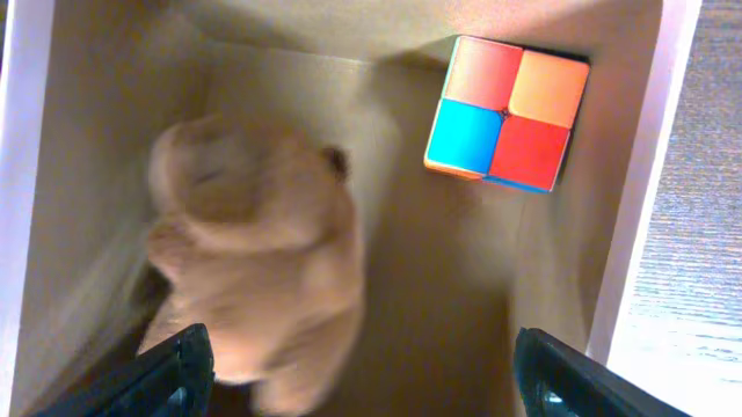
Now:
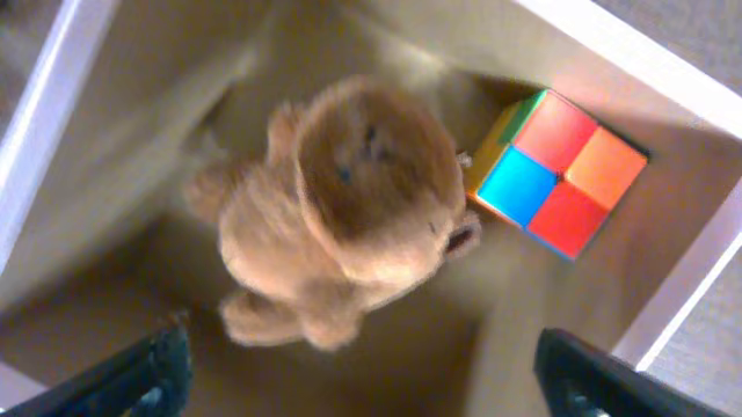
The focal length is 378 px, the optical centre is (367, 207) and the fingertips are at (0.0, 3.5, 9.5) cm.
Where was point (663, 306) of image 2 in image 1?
[633, 199]
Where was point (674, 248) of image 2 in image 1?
[628, 138]
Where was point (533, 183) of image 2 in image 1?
[479, 128]
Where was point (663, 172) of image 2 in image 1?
[604, 67]
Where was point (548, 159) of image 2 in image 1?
[485, 99]
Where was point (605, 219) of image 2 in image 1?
[569, 137]
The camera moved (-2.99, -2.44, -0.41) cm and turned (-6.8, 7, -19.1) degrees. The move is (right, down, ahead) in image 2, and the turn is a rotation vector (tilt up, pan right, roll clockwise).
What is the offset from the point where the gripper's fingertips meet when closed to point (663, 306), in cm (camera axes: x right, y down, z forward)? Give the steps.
Same point in image 1: (633, 199)
Lens distortion: small
Without the rotation = (633, 199) rotated by (6.8, -7, 19.1) degrees = (565, 231)
Parallax in x = 565 - 663 = -98 px
Pixels from centre = 565 - 367 = 198 px
Depth = (focal length * move right - pixels from centre * move ahead) / parallax = (378 * (-2.99) - 198 * (-0.41)) / (-98) = (-1130.22 - (-81.18)) / (-98) = -1049.04 / (-98) = 10.7 cm
Right of the camera: about 8.5 cm
Down from the camera: about 2.9 cm
Offset = (right, down, depth) - fingertips = (8.5, 2.9, 10.7) - (0.0, 3.5, 9.5) = (8.5, -0.6, 1.2) cm
Between the fingers? no
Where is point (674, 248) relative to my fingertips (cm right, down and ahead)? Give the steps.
Same point in image 1: (628, 138)
Lens distortion: small
Without the rotation = (628, 138) rotated by (6.8, -7, 19.1) degrees = (583, 176)
Parallax in x = 583 - 674 = -91 px
Pixels from centre = 583 - 367 = 216 px
Depth = (focal length * move right - pixels from centre * move ahead) / parallax = (378 * (-2.99) - 216 * (-0.41)) / (-91) = (-1130.22 - (-88.56)) / (-91) = -1041.66 / (-91) = 11.4 cm
Right of the camera: about 9.4 cm
Down from the camera: about 1.3 cm
Offset = (right, down, depth) - fingertips = (9.4, 1.3, 11.4) - (0.0, 3.5, 9.5) = (9.4, -2.2, 1.9) cm
Between the fingers? no
